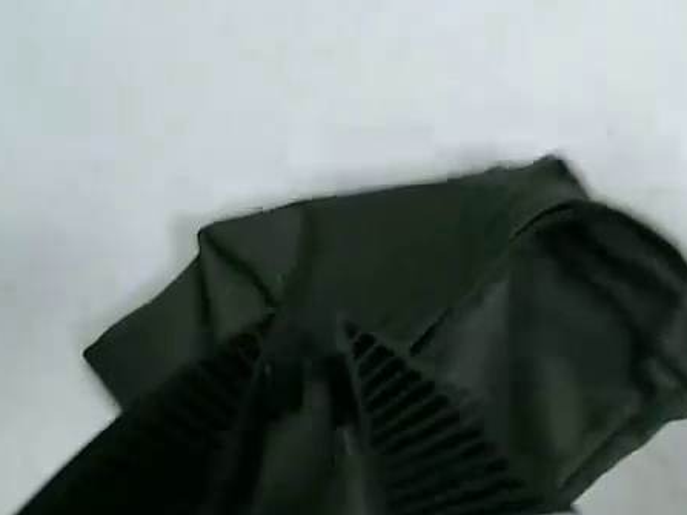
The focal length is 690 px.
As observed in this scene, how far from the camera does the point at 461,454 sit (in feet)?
0.306

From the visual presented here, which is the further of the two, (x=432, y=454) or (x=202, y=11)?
(x=202, y=11)

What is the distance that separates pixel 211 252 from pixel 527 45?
140 mm

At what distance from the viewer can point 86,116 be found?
0.852 feet

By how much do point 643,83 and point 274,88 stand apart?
136 millimetres

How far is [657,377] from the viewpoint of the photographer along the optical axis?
0.775 ft

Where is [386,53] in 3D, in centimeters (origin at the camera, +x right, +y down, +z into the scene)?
(1.6, -7.7, 25.8)

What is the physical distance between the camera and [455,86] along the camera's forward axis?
0.257 meters

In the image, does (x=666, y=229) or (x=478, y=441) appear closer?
(x=478, y=441)

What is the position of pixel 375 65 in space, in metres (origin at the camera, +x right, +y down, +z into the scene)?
(0.012, -0.072, 0.258)

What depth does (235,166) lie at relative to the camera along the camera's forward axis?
25.8cm

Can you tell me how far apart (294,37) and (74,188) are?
100 millimetres

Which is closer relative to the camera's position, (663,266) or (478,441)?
(478,441)

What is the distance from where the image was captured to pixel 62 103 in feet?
0.854

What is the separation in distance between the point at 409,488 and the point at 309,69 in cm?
19.8

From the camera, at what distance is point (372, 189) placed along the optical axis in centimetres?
25.6

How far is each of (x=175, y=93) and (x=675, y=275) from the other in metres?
0.188

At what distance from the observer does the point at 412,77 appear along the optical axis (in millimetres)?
258

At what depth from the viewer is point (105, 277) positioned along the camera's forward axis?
0.258 metres

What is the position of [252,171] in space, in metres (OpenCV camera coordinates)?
(-0.034, -0.032, 0.258)

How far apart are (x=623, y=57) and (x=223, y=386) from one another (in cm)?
21.3
